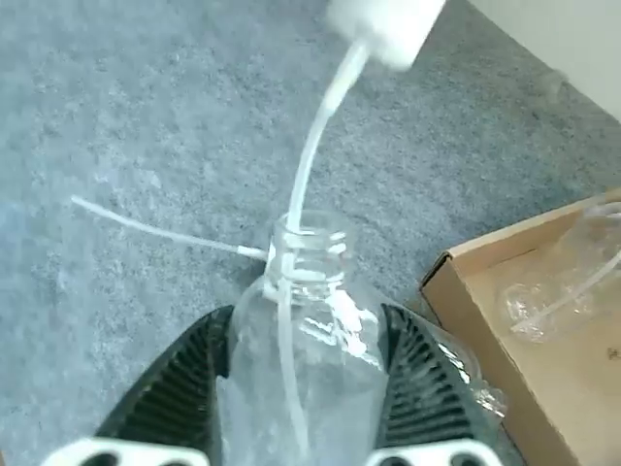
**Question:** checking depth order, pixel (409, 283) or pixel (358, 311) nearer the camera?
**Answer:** pixel (358, 311)

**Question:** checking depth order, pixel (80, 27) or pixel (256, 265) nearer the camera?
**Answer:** pixel (256, 265)

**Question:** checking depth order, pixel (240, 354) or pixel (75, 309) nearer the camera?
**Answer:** pixel (240, 354)

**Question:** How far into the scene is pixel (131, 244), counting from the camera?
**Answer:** 24.9 centimeters

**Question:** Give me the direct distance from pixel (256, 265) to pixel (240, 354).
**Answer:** 13.9 centimeters

